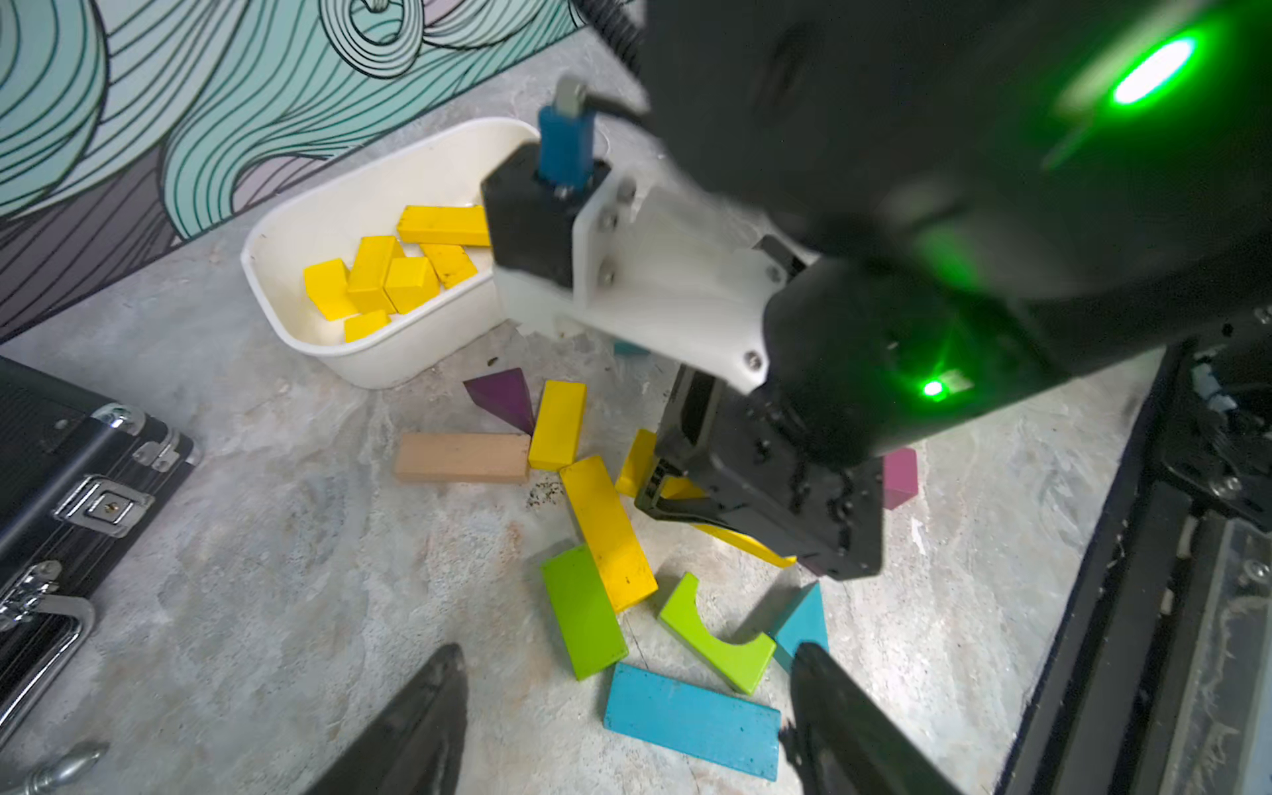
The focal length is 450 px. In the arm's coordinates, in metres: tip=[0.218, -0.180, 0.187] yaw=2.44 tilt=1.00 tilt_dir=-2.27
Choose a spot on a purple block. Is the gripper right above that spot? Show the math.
Purple block: pixel (501, 393)
Spot straight below the gripper: (633, 673)
Error right in the picture ≈ -0.089 m
Error up in the picture ≈ 0.158 m
Picture right, in the arm's axes = (cos(yaw), sin(yaw)) = (cos(2.44), sin(2.44)) = (-0.764, 0.645)
Picture up, in the arm's axes = (-sin(yaw), cos(yaw)) = (-0.645, -0.764)
Move = error right * picture right + error up * picture up = -0.089 * (-0.764, 0.645) + 0.158 * (-0.645, -0.764) = (-0.034, -0.178) m
New position = tip + move = (0.218, -0.180) + (-0.034, -0.178) = (0.184, -0.358) m
Distance to move = sqrt((-0.034)^2 + (-0.178)^2) = 0.181 m
Lined up (within 0.02 m)? 0.181 >= 0.02, so no
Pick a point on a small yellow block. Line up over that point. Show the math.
Small yellow block: pixel (554, 442)
Spot straight below the gripper: (633, 673)
Error right in the picture ≈ -0.053 m
Error up in the picture ≈ 0.129 m
Picture right, in the arm's axes = (cos(yaw), sin(yaw)) = (cos(2.44), sin(2.44)) = (-0.764, 0.645)
Picture up, in the arm's axes = (-sin(yaw), cos(yaw)) = (-0.645, -0.764)
Move = error right * picture right + error up * picture up = -0.053 * (-0.764, 0.645) + 0.129 * (-0.645, -0.764) = (-0.043, -0.133) m
New position = tip + move = (0.218, -0.180) + (-0.043, -0.133) = (0.175, -0.313) m
Distance to move = sqrt((-0.043)^2 + (-0.133)^2) = 0.140 m
Lined up before the move (within 0.02 m)? 0.140 >= 0.02, so no
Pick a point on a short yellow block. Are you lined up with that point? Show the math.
Short yellow block: pixel (430, 224)
Spot straight below the gripper: (633, 673)
Error right in the picture ≈ -0.169 m
Error up in the picture ≈ 0.314 m
Picture right, in the arm's axes = (cos(yaw), sin(yaw)) = (cos(2.44), sin(2.44)) = (-0.764, 0.645)
Picture up, in the arm's axes = (-sin(yaw), cos(yaw)) = (-0.645, -0.764)
Move = error right * picture right + error up * picture up = -0.169 * (-0.764, 0.645) + 0.314 * (-0.645, -0.764) = (-0.073, -0.349) m
New position = tip + move = (0.218, -0.180) + (-0.073, -0.349) = (0.145, -0.529) m
Distance to move = sqrt((-0.073)^2 + (-0.349)^2) = 0.357 m
Lined up (within 0.02 m)? 0.357 >= 0.02, so no
